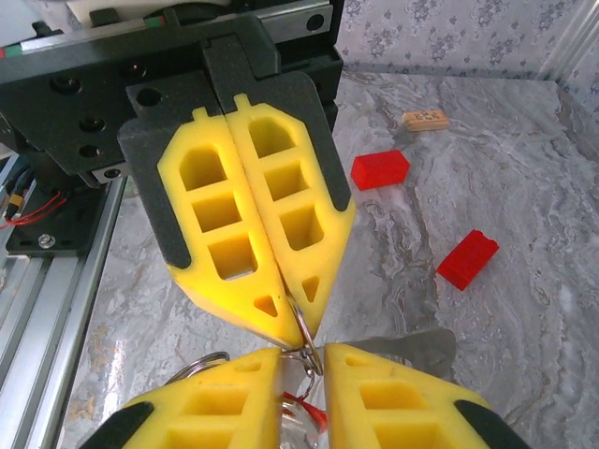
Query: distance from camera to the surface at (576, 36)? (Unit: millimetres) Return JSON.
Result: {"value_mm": 646}
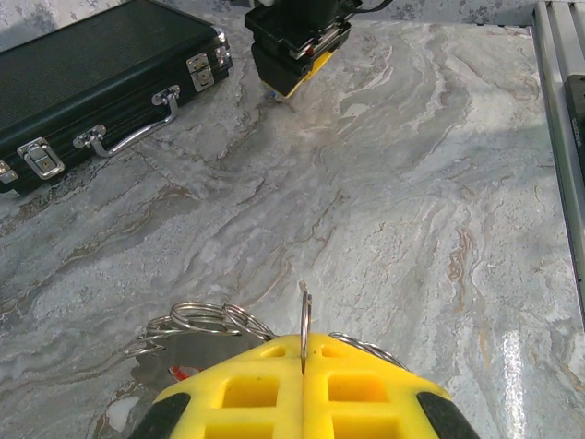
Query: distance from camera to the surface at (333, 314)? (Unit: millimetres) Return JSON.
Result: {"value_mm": 269}
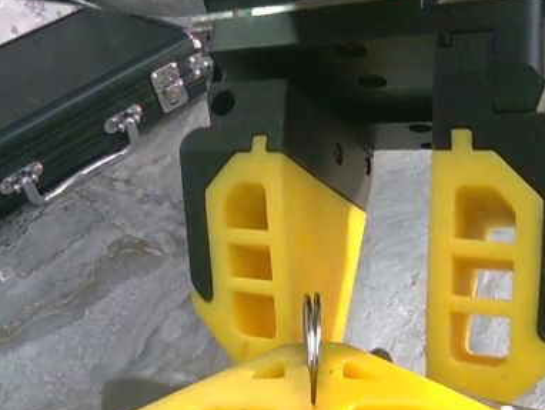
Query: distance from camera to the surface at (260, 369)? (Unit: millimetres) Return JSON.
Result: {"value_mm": 83}
